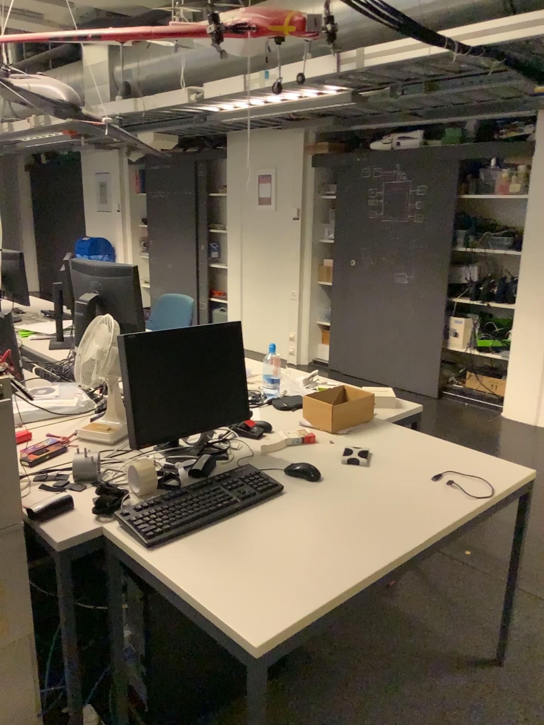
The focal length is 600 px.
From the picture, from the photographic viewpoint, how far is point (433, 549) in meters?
1.59

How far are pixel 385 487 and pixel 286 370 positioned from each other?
106 cm

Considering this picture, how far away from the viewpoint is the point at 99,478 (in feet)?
5.69

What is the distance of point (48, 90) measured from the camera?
2938 mm

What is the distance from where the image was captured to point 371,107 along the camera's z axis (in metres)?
3.50

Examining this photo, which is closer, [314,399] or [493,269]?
[314,399]

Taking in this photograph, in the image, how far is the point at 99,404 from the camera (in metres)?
2.18

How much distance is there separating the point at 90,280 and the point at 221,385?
1415 millimetres

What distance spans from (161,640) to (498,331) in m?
3.67

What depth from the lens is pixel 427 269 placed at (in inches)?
194

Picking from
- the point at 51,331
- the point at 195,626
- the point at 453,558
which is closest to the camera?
the point at 195,626

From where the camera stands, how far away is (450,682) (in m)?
2.00

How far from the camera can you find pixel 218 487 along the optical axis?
169 cm

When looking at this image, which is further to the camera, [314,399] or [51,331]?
[51,331]

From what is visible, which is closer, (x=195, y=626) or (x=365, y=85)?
(x=195, y=626)

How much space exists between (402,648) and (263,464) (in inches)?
34.6

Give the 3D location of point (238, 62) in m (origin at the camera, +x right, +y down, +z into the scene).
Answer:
(-0.12, -1.05, 2.15)

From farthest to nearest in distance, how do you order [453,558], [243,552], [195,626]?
[453,558], [195,626], [243,552]

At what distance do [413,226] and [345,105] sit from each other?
68.1 inches

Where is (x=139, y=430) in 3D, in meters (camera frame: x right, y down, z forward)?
(-0.40, 0.23, 1.81)

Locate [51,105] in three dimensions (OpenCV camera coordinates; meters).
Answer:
(-1.10, -1.25, 3.01)

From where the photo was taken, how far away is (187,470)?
1.84m

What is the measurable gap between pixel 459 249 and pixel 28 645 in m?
4.05
